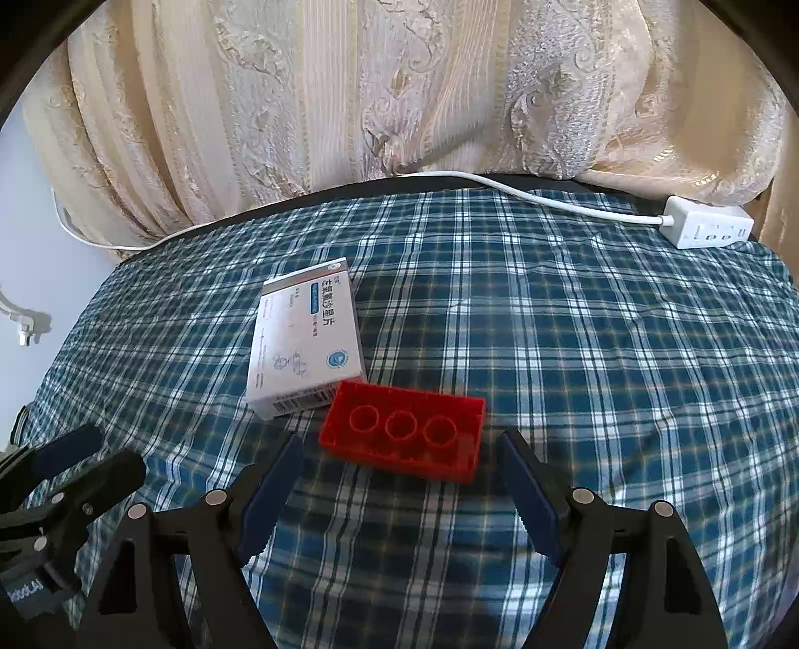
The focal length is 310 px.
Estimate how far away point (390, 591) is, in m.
0.094
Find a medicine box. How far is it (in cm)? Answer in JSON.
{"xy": [307, 345], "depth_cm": 15.6}
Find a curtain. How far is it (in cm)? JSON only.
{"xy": [400, 90], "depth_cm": 22.6}
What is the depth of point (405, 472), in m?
0.118
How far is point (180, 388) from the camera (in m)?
0.182
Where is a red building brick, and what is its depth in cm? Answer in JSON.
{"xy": [405, 430], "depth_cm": 12.0}
